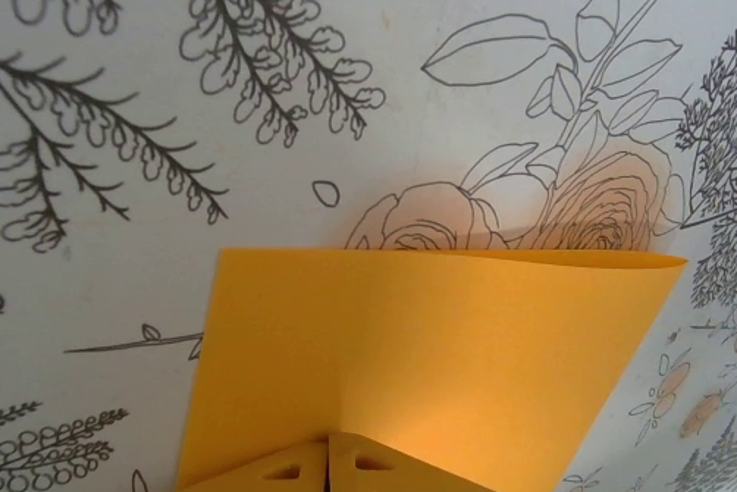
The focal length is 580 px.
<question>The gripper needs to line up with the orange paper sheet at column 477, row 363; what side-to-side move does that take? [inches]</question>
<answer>right 1</answer>
